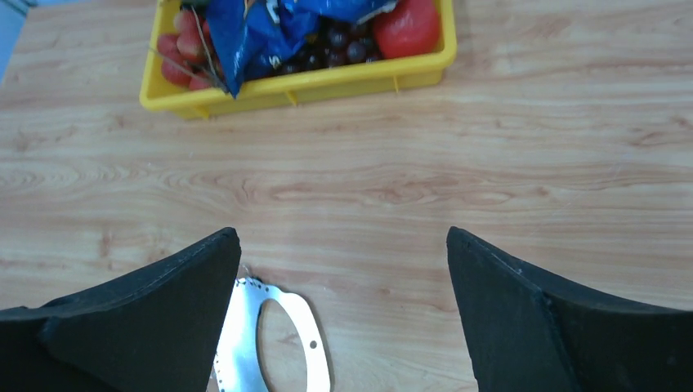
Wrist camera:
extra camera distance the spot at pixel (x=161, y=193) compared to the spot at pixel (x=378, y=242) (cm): 8.7
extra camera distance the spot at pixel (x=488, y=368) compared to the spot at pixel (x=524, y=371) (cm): 2.2
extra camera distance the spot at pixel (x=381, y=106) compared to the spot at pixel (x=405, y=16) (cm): 5.8
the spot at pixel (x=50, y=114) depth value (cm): 55.4
